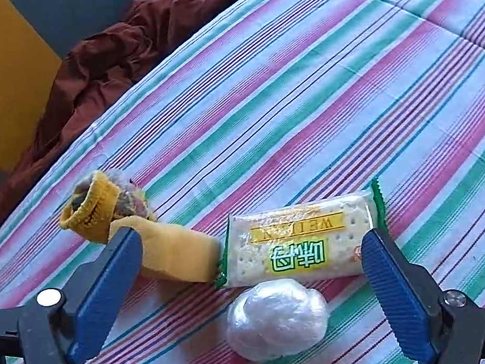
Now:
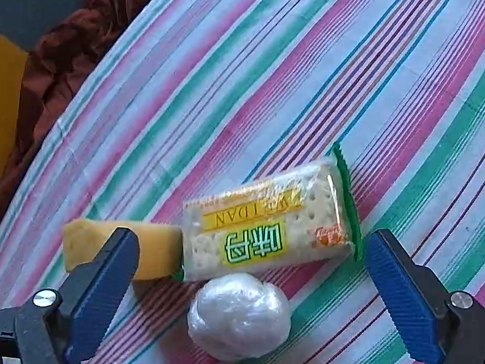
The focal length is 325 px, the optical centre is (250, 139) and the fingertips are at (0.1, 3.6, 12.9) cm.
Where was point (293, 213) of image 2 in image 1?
[335, 233]
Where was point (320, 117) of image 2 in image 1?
[359, 157]
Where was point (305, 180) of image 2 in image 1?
[347, 207]
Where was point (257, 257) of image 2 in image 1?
[301, 267]
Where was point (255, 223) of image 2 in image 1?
[301, 238]
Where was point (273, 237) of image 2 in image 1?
[316, 252]
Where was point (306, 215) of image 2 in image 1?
[346, 236]
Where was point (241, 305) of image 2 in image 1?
[290, 303]
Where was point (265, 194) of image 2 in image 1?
[311, 216]
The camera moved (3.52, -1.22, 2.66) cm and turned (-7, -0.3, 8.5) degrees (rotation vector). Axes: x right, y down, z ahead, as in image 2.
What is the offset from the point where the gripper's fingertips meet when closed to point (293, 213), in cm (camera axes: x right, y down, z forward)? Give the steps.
Match in image 1: (335, 233)
Lens distortion: too large to triangulate
Estimated depth ≈ 15.4 cm
Right of the camera = (x − centre x) × depth ÷ focal length = (293 − 250) × 15.4 ÷ 325 = 2.0 cm
Down from the camera = (y − centre y) × depth ÷ focal length = (213 − 139) × 15.4 ÷ 325 = 3.5 cm
From the fingertips = (right, down, depth) − fingertips = (2.0, 3.5, 15.4) − (0.1, 3.6, 12.9) = (1.9, -0.1, 2.5) cm
Would closing now pinch that exact spot? no
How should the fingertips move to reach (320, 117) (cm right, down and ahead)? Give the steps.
Match in image 1: (359, 157)
Lens distortion: too large to triangulate
Estimated depth ≈ 19.2 cm
Right of the camera = (x − centre x) × depth ÷ focal length = (320 − 250) × 19.2 ÷ 325 = 4.1 cm
Down from the camera = (y − centre y) × depth ÷ focal length = (117 − 139) × 19.2 ÷ 325 = -1.3 cm
From the fingertips = (right, down, depth) − fingertips = (4.1, -1.3, 19.2) − (0.1, 3.6, 12.9) = (4.0, -4.9, 6.3) cm
Would closing now pinch that exact spot? no
